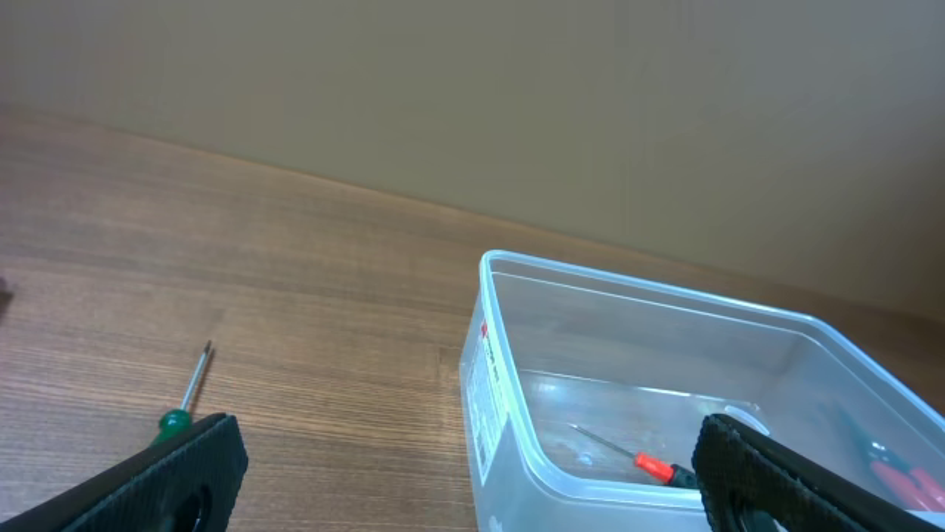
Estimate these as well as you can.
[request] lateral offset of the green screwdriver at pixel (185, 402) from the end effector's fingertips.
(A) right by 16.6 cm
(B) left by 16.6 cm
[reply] (B)
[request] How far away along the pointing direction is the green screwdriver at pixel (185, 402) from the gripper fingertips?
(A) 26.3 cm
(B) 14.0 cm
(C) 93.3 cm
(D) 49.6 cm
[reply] (B)
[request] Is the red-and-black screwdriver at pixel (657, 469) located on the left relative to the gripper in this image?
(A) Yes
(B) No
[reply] (B)
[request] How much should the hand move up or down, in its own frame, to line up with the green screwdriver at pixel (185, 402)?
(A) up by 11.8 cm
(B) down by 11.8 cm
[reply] (B)
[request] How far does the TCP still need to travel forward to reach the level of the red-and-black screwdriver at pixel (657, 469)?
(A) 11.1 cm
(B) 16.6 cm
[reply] (B)
